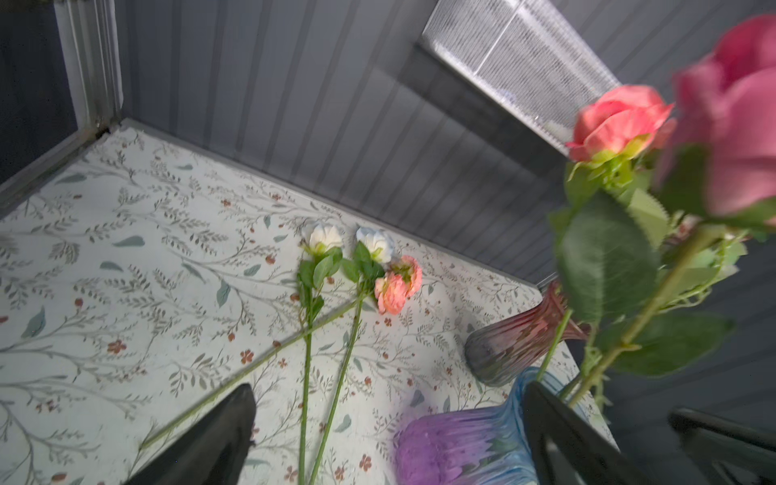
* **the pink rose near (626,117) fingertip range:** 0.29 m.
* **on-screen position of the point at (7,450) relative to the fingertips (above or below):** Below.
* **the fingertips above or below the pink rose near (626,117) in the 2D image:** Below.
